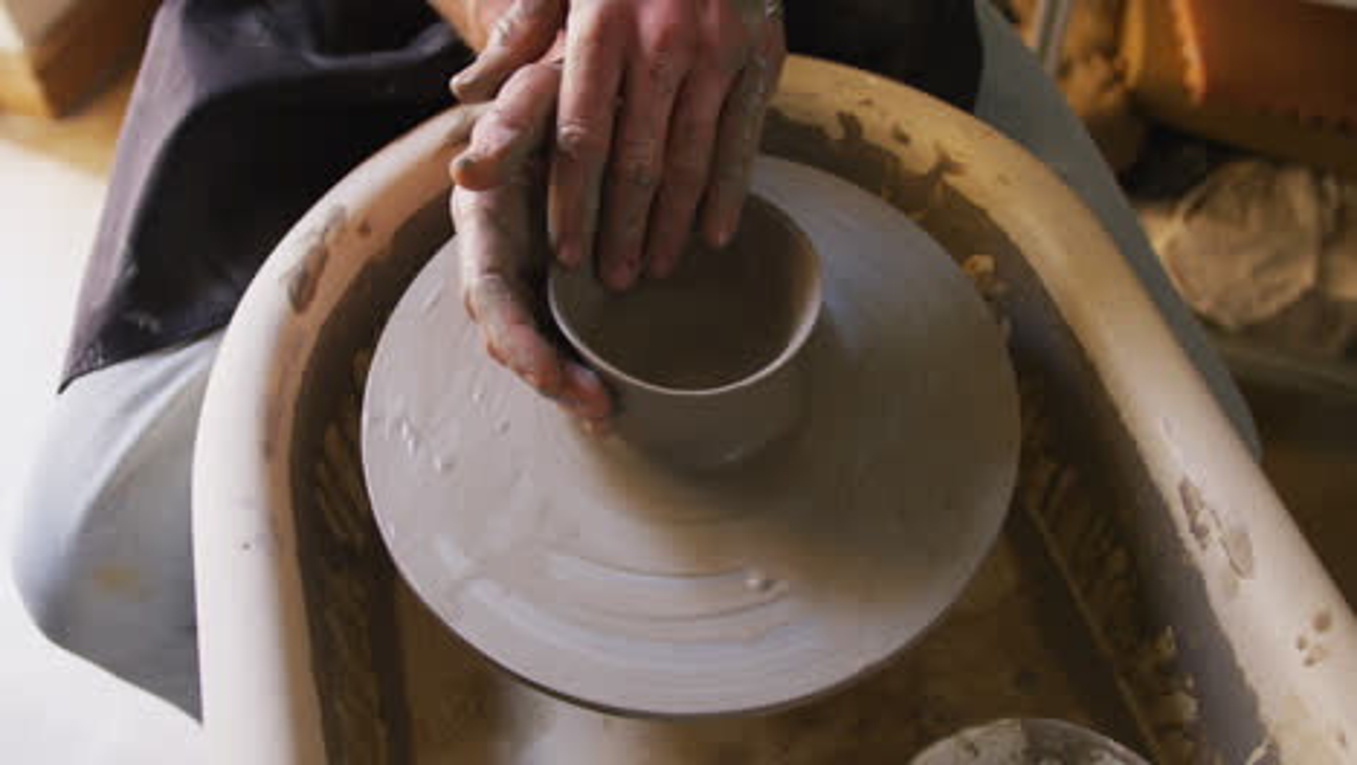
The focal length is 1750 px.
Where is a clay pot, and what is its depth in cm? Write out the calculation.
Position in the image: (703, 343)
Opposite edges: (616, 395), (819, 273)
Apparent span = √((819 - 616)² + (395 - 273)²) = 237 px
Physical span ≈ 10.3 cm
Distance = focal length × physical span / apparent span = 1750 × 10.3 / 237 = 76.1 cm
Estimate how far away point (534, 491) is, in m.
0.721
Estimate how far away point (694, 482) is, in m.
0.721
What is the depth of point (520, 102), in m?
0.692
